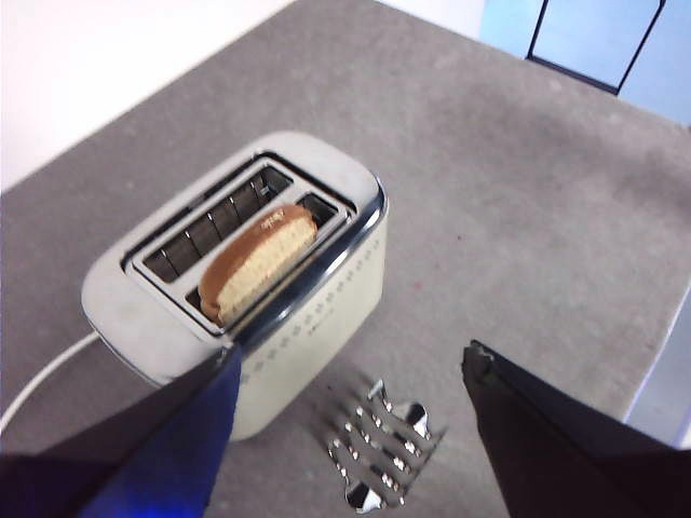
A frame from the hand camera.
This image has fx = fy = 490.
Between the toaster and the bread, which one has the shorter length in reality? the bread
Seen in the photo, is the bread positioned left or right of the toaster? right
